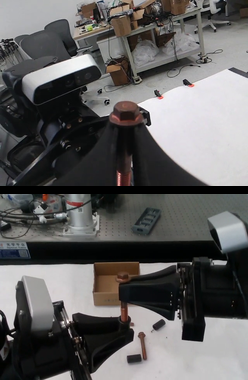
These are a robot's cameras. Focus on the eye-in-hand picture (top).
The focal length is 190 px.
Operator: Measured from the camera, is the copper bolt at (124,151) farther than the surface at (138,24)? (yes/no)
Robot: no
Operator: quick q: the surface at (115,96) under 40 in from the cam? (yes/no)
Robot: no
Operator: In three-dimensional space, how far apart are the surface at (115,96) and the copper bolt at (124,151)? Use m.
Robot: Approximately 2.55 m.
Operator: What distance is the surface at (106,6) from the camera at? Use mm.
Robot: The surface at (106,6) sits about 3474 mm away.
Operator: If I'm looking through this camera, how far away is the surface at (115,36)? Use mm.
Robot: 2986 mm from the camera.
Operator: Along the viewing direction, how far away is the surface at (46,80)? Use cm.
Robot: Estimated at 17 cm.
